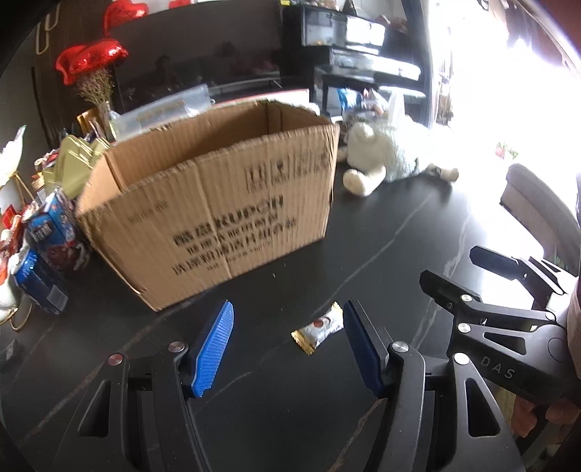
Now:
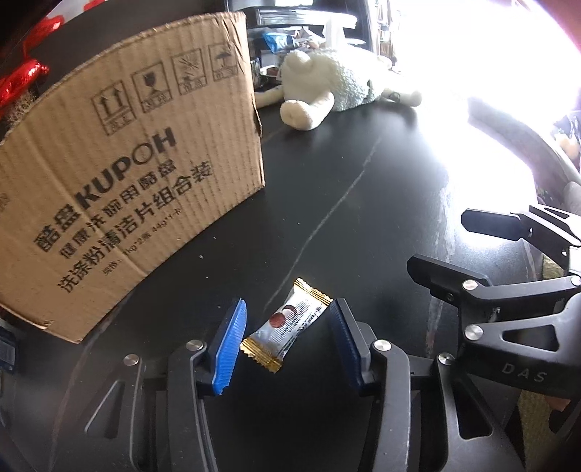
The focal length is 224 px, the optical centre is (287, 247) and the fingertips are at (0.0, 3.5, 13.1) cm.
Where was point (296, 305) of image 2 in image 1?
[331, 318]
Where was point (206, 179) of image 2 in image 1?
[291, 228]
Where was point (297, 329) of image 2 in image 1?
[329, 331]
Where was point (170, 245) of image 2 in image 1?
[255, 263]
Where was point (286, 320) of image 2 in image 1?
[323, 324]
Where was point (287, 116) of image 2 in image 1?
[348, 182]
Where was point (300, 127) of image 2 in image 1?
[356, 193]
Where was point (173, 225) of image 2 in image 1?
[263, 251]
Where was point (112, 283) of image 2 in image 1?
[207, 277]
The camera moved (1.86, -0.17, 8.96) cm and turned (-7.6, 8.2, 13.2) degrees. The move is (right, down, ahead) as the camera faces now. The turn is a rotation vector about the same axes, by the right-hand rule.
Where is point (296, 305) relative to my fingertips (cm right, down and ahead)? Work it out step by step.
In image 1: (331, 318)
Lens distortion: too large to triangulate
Estimated depth ≈ 12.8 cm
Right of the camera = (x − centre x) × depth ÷ focal length = (296 − 287) × 12.8 ÷ 224 = 0.5 cm
Down from the camera = (y − centre y) × depth ÷ focal length = (305 − 247) × 12.8 ÷ 224 = 3.3 cm
From the fingertips = (right, down, depth) − fingertips = (0.5, 3.3, 12.8) − (0.0, 3.5, 13.1) = (0.5, -0.2, -0.3) cm
Would the fingertips close on that exact spot? yes
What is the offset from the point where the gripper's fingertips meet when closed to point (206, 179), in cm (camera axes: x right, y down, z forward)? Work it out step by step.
In image 1: (291, 228)
Lens distortion: too large to triangulate
Estimated depth ≈ 14.1 cm
Right of the camera ≈ -5.6 cm
Down from the camera ≈ -4.6 cm
From the fingertips = (right, down, depth) − fingertips = (-5.6, -4.6, 14.1) − (0.0, 3.5, 13.1) = (-5.6, -8.1, 1.0) cm
Would the fingertips close on that exact spot? no
